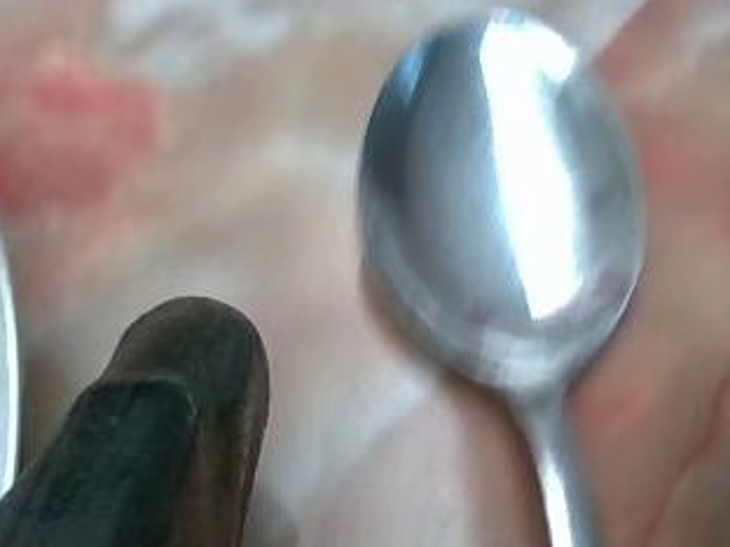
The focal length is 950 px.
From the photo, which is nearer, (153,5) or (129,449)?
(129,449)

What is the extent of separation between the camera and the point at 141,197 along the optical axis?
0.504ft

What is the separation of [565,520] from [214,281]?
0.062 metres

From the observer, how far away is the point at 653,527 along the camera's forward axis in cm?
11.3

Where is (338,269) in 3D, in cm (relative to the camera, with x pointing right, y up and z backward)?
(-0.4, 0.0, -14.2)

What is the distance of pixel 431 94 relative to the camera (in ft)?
0.450

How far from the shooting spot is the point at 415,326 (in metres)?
0.129

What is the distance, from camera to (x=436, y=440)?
12.2 cm

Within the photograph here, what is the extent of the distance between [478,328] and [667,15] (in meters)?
0.099

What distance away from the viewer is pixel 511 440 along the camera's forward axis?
12.2 cm

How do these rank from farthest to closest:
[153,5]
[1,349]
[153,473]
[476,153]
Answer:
[153,5], [476,153], [1,349], [153,473]

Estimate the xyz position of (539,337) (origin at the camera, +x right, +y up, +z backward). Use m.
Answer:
(0.022, -0.008, -0.122)

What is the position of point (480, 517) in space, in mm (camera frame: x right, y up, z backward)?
(14, -30, -115)

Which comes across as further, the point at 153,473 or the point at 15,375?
the point at 15,375

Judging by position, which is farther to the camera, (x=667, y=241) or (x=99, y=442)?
(x=667, y=241)

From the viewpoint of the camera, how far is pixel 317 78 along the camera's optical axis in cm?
17.5

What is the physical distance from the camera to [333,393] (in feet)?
0.416

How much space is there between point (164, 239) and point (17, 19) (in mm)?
71

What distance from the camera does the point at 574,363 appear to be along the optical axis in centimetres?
12.2

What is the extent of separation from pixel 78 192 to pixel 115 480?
0.100 m

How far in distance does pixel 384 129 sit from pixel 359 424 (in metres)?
0.044

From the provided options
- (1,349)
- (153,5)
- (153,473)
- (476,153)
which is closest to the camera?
(153,473)

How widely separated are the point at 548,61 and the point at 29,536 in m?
0.109
